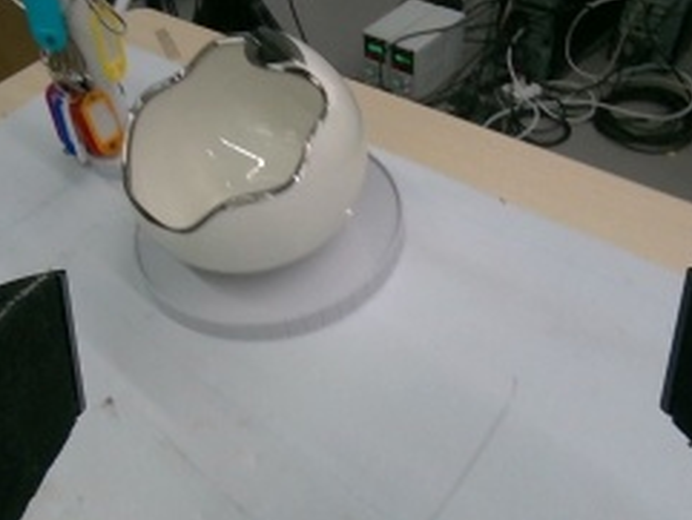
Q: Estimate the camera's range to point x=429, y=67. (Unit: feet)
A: 5.0 feet
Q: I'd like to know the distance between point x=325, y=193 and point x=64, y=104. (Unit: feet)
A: 0.7 feet
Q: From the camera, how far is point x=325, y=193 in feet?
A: 1.0 feet
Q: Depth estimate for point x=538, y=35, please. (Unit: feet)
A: 5.0 feet
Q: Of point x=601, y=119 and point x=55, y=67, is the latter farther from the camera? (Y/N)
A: N
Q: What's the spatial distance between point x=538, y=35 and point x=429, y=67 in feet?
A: 0.9 feet
